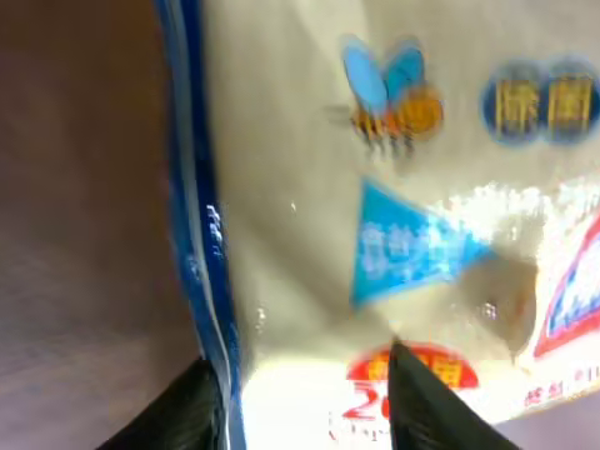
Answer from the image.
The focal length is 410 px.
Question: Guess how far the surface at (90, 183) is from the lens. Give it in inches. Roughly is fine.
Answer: approx. 3 in

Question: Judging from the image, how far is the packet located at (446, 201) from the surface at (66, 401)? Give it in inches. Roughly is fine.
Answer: approx. 4 in

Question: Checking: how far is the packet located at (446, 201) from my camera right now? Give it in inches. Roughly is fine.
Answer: approx. 4 in

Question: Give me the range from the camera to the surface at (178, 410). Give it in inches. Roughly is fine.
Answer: approx. 3 in

